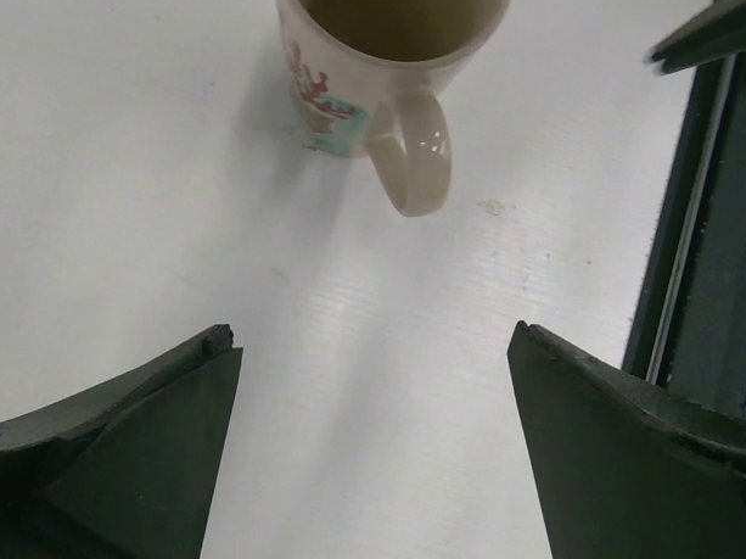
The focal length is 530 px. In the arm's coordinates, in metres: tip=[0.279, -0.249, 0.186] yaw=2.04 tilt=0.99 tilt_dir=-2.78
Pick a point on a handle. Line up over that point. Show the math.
Handle: at (411, 169)
Where the gripper would land: (331, 336)
Gap right in the image ≈ 0.022 m
Gap up in the image ≈ 0.066 m
Image right, in the arm's axes = (cos(yaw), sin(yaw)) = (cos(2.04), sin(2.04)) = (-0.452, 0.892)
Image up, in the arm's axes = (-sin(yaw), cos(yaw)) = (-0.892, -0.452)
Move = gap right × image right + gap up × image up = 0.022 × (-0.452, 0.892) + 0.066 × (-0.892, -0.452) = (-0.069, -0.010) m
New position = tip + move = (0.279, -0.249) + (-0.069, -0.010) = (0.210, -0.259) m
Distance to move = √((-0.069)² + (-0.010)²) = 0.070 m
Lined up to begin with (within 0.02 m)? 0.070 ≥ 0.02, so no
